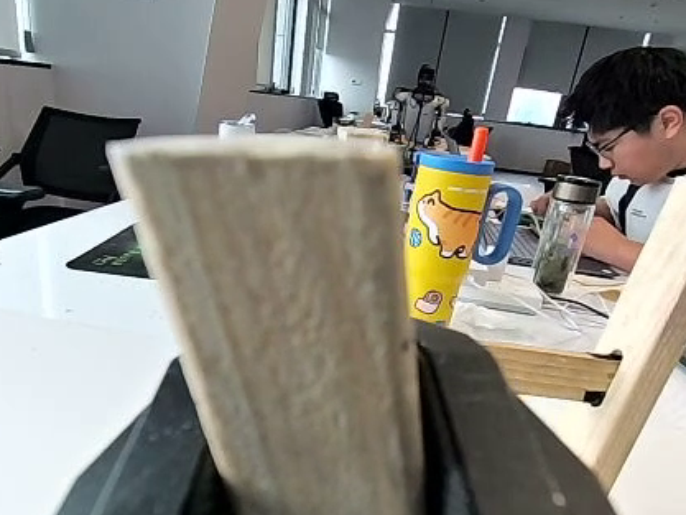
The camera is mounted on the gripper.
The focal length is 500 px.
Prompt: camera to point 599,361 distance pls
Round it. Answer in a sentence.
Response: That's 23 cm.

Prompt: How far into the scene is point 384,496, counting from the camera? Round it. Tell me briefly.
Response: Around 6 cm.

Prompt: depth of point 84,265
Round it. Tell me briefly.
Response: Approximately 65 cm.

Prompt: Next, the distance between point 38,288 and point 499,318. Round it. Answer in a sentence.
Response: My estimate is 57 cm.

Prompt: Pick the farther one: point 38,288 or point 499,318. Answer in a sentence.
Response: Point 499,318 is further away.

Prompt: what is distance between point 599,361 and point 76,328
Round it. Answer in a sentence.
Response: That's roughly 47 cm.

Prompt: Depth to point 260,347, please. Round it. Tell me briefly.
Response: Estimated at 6 cm.

